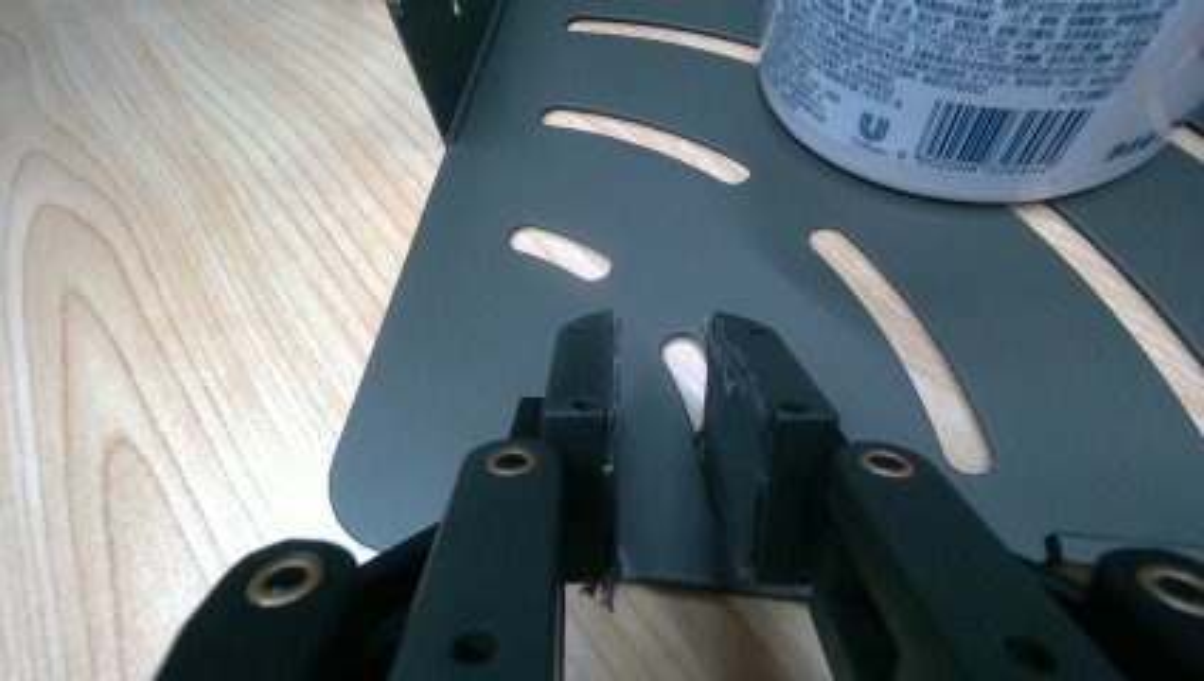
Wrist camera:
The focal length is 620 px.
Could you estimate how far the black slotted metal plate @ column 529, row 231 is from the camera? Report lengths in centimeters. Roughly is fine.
14
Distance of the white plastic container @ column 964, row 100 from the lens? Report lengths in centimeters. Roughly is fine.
11
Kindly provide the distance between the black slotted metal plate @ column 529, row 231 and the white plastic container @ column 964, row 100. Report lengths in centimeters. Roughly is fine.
9
